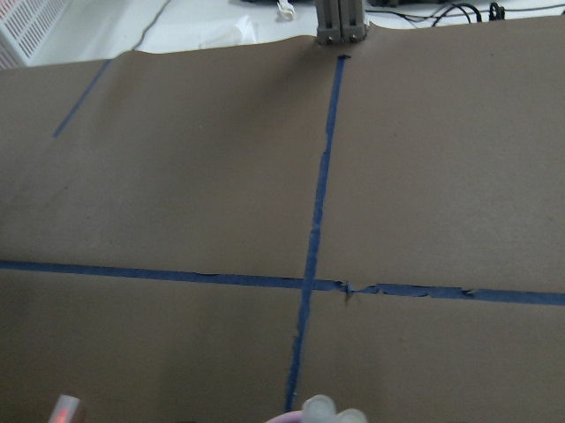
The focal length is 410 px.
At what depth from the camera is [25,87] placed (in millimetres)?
692

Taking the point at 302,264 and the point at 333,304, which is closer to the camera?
the point at 333,304

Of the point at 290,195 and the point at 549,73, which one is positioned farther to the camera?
the point at 549,73

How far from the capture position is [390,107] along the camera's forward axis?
47.6 cm

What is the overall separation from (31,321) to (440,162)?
433 mm

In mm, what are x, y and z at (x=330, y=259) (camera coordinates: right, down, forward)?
(43, 45, 370)

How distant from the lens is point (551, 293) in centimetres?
31.3

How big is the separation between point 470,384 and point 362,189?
197mm

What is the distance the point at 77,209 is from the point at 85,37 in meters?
0.708

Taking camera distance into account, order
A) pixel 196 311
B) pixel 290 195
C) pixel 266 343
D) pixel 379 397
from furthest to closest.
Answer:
pixel 290 195
pixel 196 311
pixel 266 343
pixel 379 397

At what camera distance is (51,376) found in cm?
35.5

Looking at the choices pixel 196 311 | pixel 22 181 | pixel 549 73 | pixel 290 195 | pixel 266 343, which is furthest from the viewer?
pixel 22 181

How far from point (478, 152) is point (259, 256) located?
9.53 inches

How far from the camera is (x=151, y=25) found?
96.1cm

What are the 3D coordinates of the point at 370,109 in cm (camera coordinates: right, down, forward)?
(10.2, -11.9, 48.1)

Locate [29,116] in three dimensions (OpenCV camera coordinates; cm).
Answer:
(-39.3, -14.5, 62.9)

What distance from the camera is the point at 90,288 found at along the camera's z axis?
1.328 ft

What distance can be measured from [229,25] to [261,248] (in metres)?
0.663

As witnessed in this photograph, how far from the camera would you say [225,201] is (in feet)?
1.441

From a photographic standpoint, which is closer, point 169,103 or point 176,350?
point 176,350

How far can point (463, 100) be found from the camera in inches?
18.09

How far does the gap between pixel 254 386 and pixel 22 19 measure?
1024 millimetres

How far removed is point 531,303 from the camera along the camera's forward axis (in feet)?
1.022
